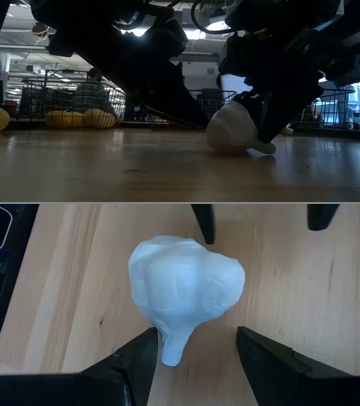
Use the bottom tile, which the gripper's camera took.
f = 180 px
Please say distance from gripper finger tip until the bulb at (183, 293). Approximately 42 mm.
